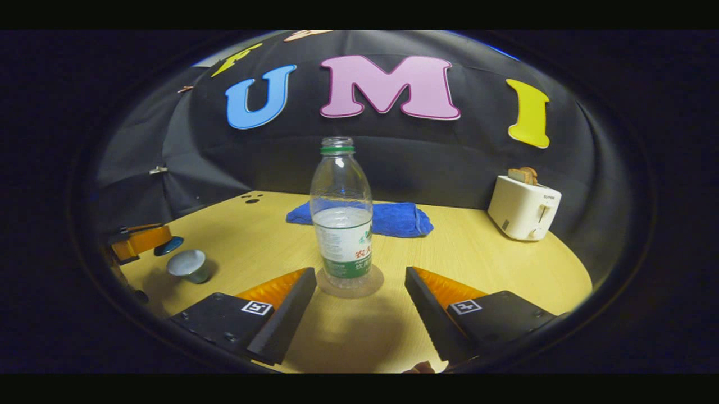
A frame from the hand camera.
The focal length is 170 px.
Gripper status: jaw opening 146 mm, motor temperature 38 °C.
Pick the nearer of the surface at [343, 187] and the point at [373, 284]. the surface at [343, 187]
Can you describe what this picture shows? A fisheye view shows a two-jawed gripper facing a table with several household items on it, in front of a dark backdrop with colorful letters.
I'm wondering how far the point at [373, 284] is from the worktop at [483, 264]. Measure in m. roughly 0.212 m
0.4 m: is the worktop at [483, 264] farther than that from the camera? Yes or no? no
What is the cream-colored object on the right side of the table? It is a toaster.
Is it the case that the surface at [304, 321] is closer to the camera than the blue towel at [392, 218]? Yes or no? yes
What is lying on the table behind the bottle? A folded blue cloth is lying behind the bottle.
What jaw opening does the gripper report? The gripper reports a jaw opening of 146 mm.
